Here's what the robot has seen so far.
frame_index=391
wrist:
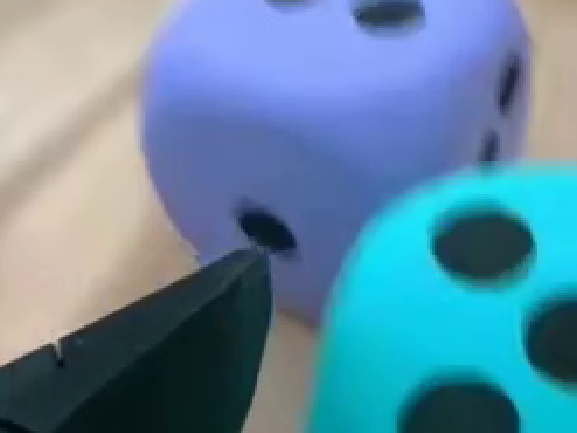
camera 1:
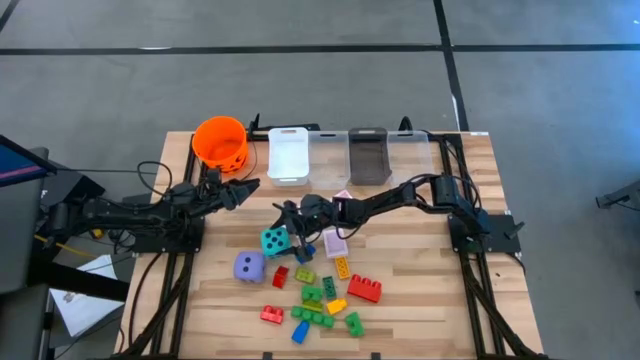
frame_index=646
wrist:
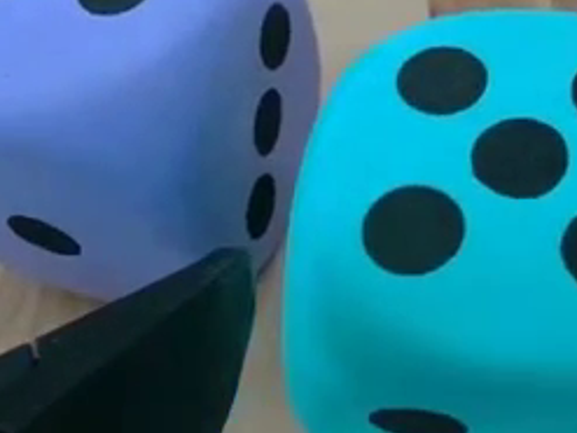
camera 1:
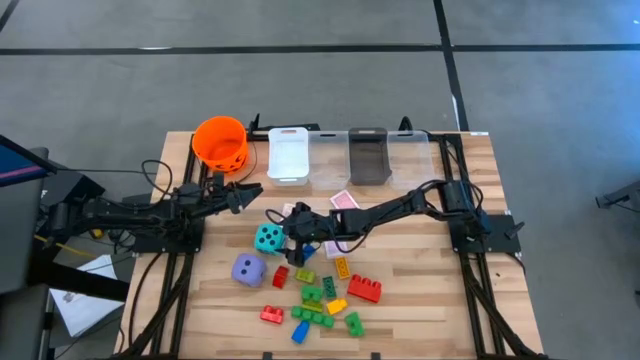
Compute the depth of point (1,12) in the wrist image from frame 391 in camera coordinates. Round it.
About 0.36 m

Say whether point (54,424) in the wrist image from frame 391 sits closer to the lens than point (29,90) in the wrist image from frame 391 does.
Yes

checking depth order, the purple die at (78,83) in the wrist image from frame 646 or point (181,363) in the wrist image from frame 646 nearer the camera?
Point (181,363) in the wrist image from frame 646

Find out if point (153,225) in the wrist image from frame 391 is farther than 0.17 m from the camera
Yes

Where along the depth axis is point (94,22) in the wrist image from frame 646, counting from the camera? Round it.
About 0.17 m

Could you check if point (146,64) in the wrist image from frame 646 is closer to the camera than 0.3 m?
Yes

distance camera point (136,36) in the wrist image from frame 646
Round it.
About 0.16 m

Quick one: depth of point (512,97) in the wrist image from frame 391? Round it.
About 0.19 m

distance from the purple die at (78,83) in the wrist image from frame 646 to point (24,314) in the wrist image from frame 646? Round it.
About 0.09 m

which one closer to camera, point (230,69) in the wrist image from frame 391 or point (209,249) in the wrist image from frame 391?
Point (230,69) in the wrist image from frame 391

